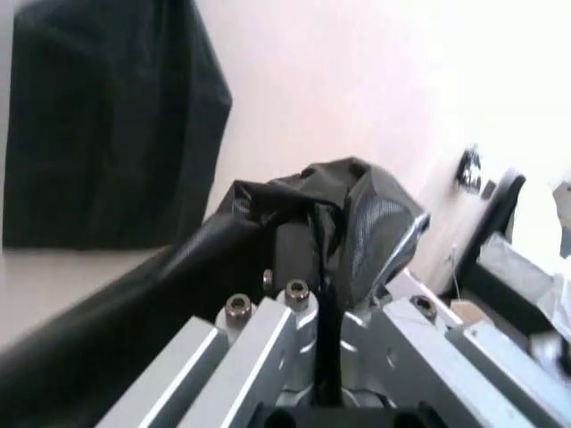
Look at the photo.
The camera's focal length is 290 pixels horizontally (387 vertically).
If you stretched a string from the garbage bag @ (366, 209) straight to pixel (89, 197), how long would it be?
451 millimetres.
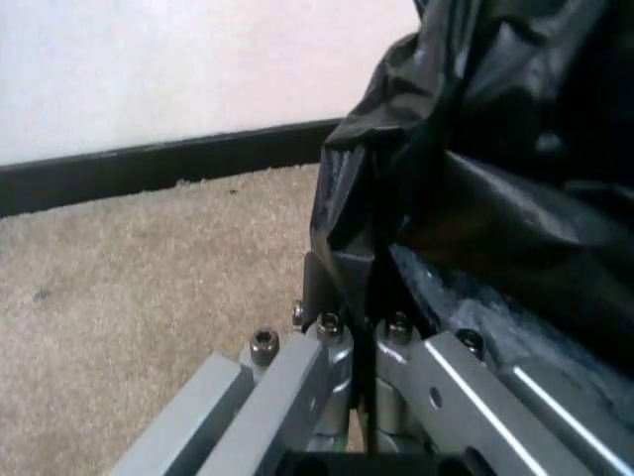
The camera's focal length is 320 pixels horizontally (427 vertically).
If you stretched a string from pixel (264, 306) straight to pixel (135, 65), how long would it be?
266 millimetres.
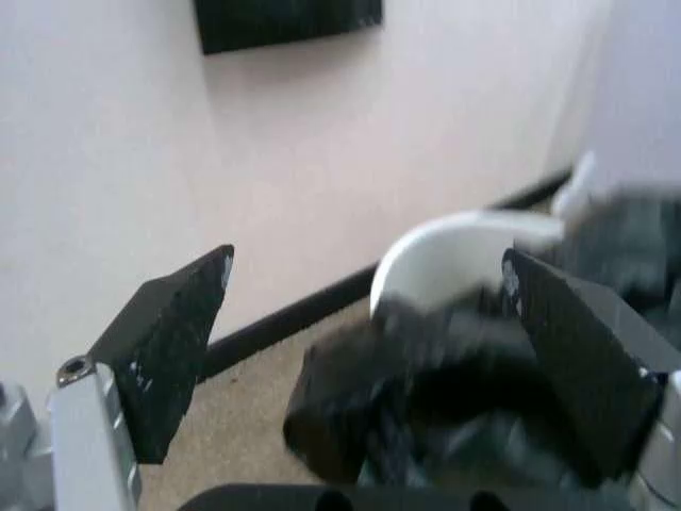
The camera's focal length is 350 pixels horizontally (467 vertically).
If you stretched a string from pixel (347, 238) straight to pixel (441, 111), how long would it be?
278 millimetres.
